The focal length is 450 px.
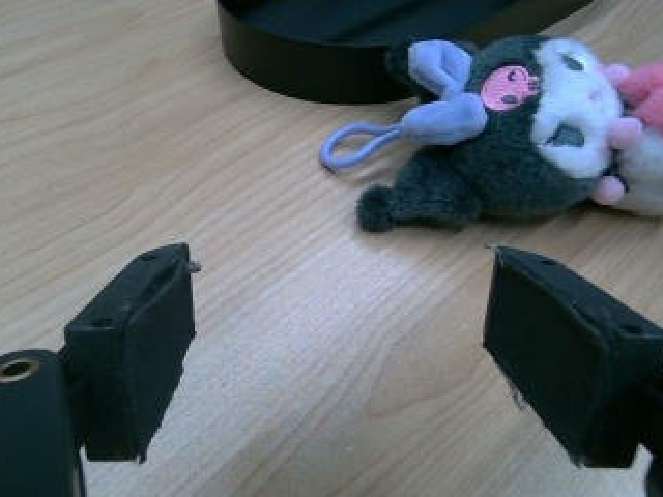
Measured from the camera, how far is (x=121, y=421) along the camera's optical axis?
0.068 meters

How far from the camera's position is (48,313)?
0.481ft

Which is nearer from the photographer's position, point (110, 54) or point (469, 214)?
point (469, 214)

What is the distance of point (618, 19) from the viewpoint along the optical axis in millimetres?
297

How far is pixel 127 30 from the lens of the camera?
27.3 centimetres

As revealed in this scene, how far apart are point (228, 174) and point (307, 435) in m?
0.115

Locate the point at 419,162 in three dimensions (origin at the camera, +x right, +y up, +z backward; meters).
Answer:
(0.033, 0.032, -0.172)

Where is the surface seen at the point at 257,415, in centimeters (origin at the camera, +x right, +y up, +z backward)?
(-2.2, -4.9, -13.0)

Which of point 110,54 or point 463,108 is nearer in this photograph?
point 463,108

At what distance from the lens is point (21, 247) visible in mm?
163

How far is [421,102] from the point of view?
0.193 metres

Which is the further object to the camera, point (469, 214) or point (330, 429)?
point (469, 214)

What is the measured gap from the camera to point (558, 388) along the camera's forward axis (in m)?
0.080

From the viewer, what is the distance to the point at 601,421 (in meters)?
0.072

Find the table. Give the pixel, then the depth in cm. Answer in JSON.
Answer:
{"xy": [13, 156], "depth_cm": 19.6}

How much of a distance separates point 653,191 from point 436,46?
94 mm

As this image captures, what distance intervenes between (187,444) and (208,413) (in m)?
0.010

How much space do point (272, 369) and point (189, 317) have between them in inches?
1.99
